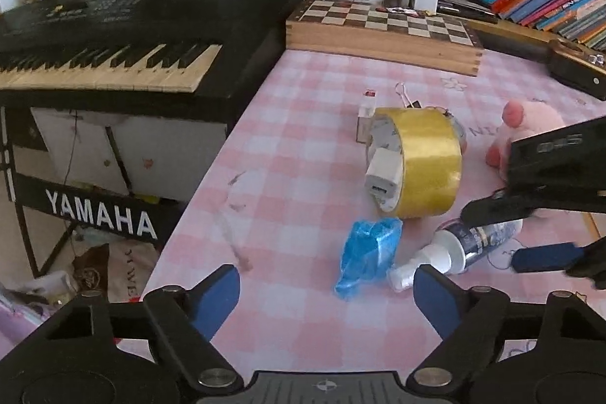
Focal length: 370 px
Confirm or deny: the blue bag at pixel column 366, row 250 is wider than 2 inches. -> No
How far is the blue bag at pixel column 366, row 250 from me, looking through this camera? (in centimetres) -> 22.9
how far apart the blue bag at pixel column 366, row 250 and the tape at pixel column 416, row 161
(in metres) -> 0.065
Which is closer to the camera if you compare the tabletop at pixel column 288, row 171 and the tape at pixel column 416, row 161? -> tape
